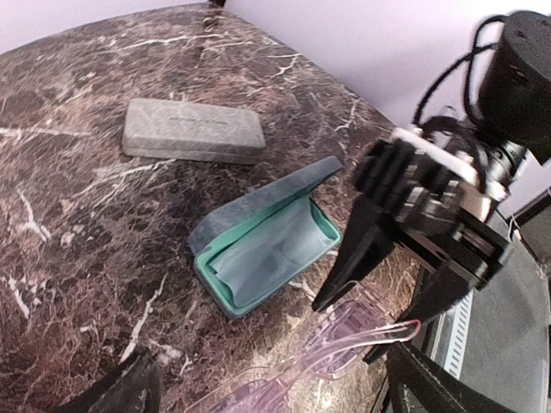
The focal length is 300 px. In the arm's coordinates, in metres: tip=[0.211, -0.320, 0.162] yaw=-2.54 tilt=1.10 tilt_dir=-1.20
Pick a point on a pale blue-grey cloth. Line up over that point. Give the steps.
Pale blue-grey cloth: pixel (259, 259)
Going straight down, the gripper lands at: (199, 379)
Error right in the picture ≈ 0.046 m
Error up in the picture ≈ 0.114 m
Picture right, in the arm's axes = (cos(yaw), sin(yaw)) = (cos(-2.54), sin(-2.54)) = (-0.824, -0.566)
Picture up, in the arm's axes = (-sin(yaw), cos(yaw)) = (0.566, -0.824)
Move = error right × picture right + error up × picture up = 0.046 × (-0.824, -0.566) + 0.114 × (0.566, -0.824) = (0.027, -0.120) m
Target = tip + move = (0.211, -0.320) + (0.027, -0.120) = (0.238, -0.440) m
Distance to move = √(0.027² + (-0.120)²) = 0.123 m
Lined up to begin with (within 0.02 m)? 0.123 ≥ 0.02, so no
